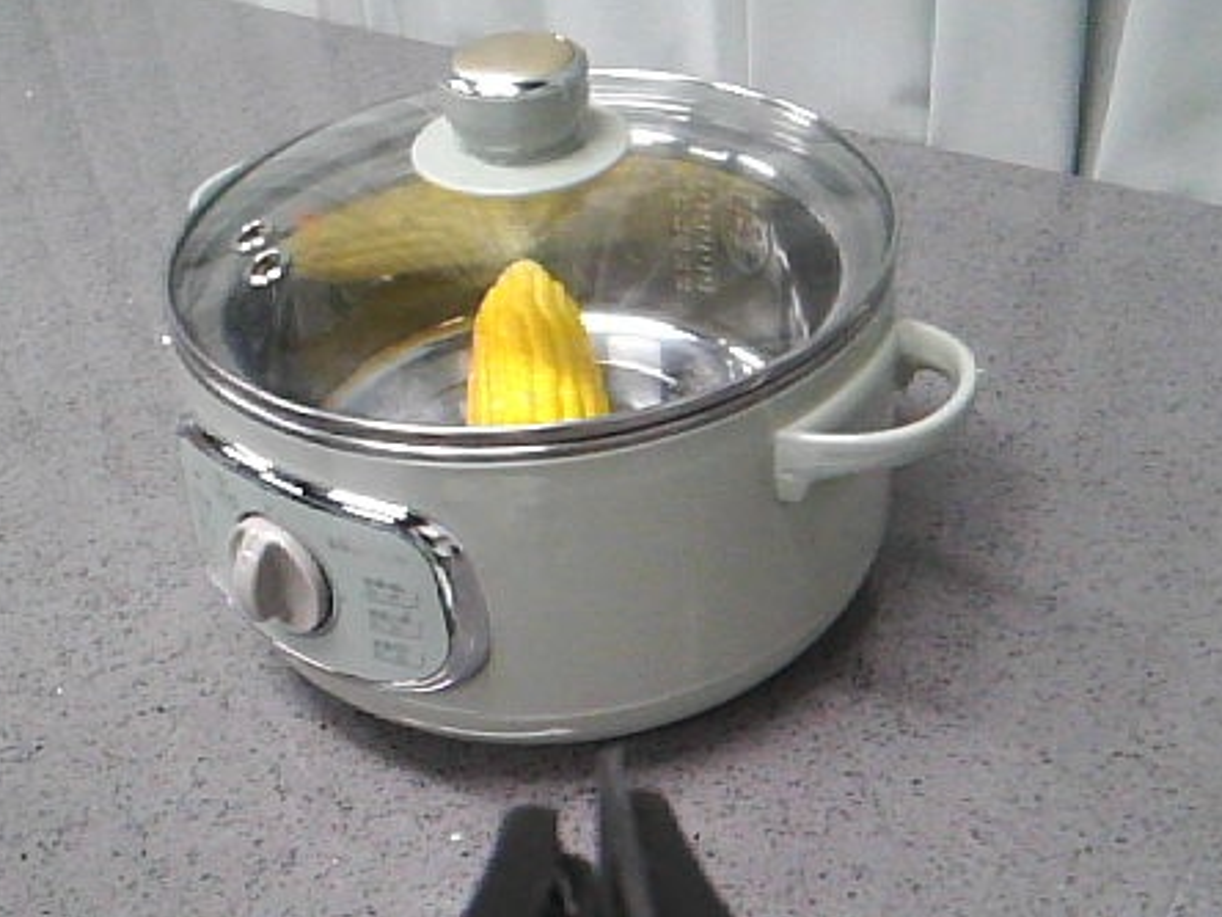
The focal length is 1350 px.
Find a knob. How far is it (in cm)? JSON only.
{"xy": [276, 574], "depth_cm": 40.4}
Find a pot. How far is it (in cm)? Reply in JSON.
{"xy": [557, 579], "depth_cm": 38.3}
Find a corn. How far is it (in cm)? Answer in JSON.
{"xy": [532, 373], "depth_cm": 45.9}
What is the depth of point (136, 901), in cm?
42.3
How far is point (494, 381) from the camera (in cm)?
46.5
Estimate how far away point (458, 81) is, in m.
0.409
